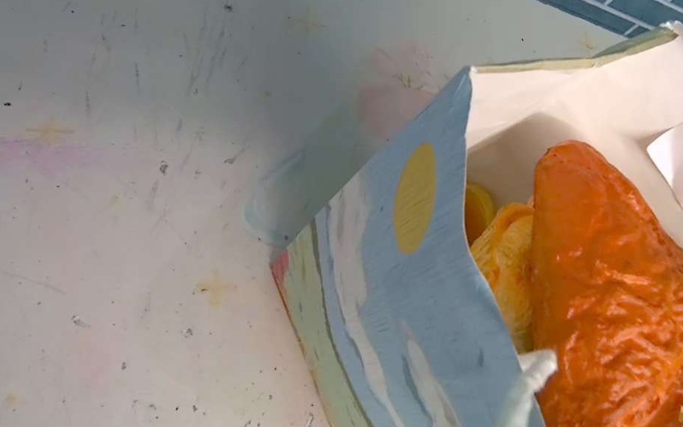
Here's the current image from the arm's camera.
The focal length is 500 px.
[INFO] the large red-brown croissant at 609,329 z-depth: 6.2 inches
[INFO] the large red-brown croissant at 609,329 → the surface at 74,160 length: 13.3 inches
[INFO] direct distance the surface at 548,247–the surface at 268,18: 13.0 inches
[INFO] range to the surface at 674,151: 7.1 inches
[INFO] the surface at 86,287 camera distance: 13.8 inches
[INFO] depth at the surface at 268,18: 17.1 inches
